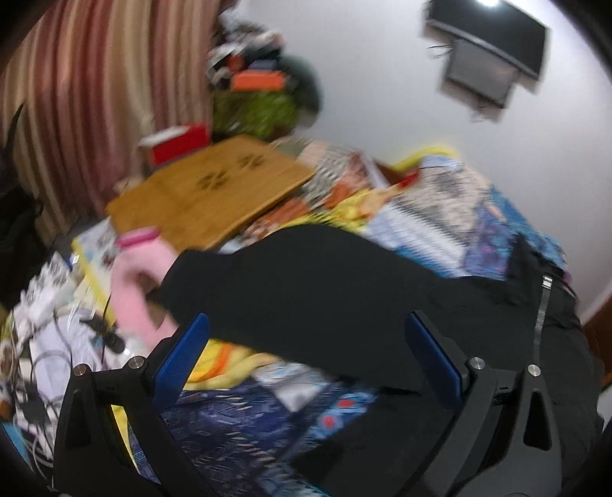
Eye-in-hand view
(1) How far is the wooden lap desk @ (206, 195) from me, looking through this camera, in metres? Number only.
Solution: 0.49
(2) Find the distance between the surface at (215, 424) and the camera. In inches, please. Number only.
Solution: 7
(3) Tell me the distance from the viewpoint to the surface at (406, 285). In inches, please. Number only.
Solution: 13
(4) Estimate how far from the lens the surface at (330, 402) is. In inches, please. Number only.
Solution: 9
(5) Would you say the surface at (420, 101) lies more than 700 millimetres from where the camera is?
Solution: Yes
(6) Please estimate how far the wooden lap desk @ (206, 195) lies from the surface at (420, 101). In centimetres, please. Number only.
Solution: 128
